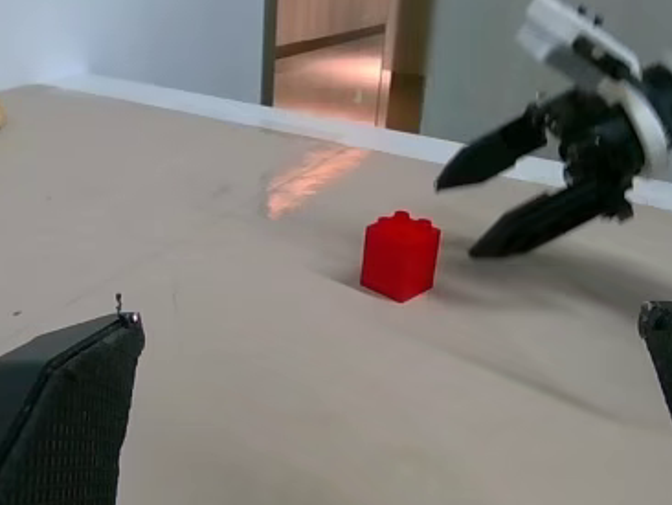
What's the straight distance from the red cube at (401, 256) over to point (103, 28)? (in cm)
66.9cm.
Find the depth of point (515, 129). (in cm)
44.2cm.
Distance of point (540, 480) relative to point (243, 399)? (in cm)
12.5cm.
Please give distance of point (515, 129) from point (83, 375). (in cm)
39.6cm.
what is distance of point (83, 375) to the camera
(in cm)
8.1cm.
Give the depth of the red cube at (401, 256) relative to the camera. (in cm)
40.1cm.
